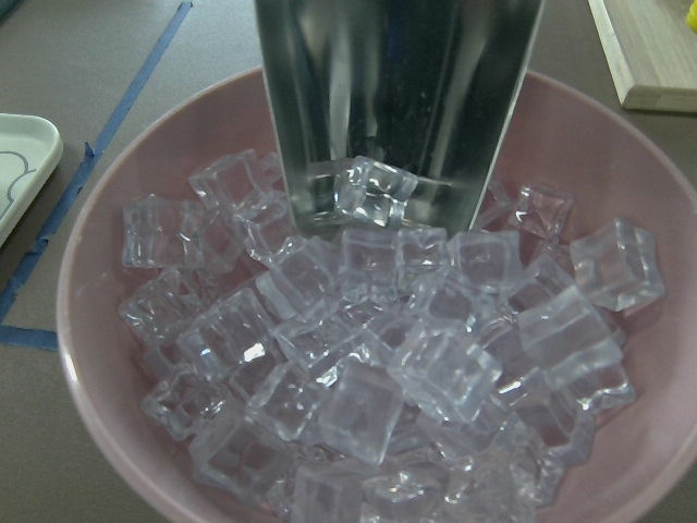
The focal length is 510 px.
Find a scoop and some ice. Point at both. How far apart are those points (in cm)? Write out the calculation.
Scoop: at (407, 84), depth ≈ 18.5 cm
Ice: at (615, 266), depth ≈ 18.4 cm
Offset across the image ≈ 10.1 cm
Depth offset = 18.5 - 18.4 = 0.1 cm
Distance = √(offset across the image² + depth offset²) = √(10.1² + 0.1²) = 10.1 cm
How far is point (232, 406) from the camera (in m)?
0.173
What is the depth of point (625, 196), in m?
0.194
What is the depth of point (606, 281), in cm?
18.7
